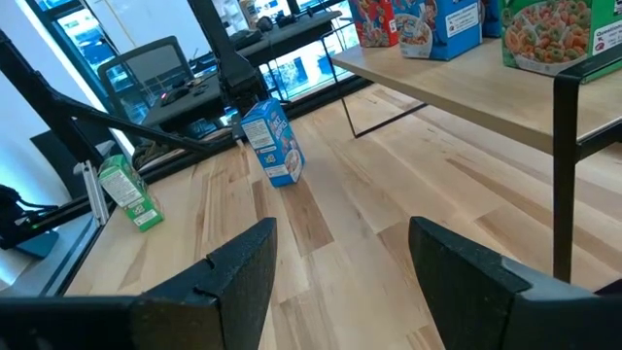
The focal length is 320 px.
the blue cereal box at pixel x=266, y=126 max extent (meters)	0.131
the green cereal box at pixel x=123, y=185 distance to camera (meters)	0.512
